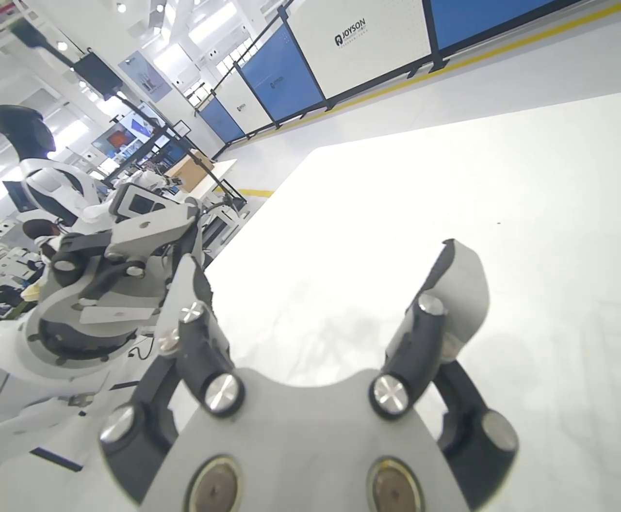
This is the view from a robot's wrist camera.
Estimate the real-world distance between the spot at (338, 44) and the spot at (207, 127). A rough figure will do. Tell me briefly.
I get 3.3 metres.
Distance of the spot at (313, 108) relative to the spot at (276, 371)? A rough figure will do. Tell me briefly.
Looks like 3.6 metres.
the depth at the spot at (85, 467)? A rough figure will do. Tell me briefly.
Close to 1.3 metres.
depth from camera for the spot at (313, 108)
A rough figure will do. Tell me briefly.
Close to 3.2 metres.
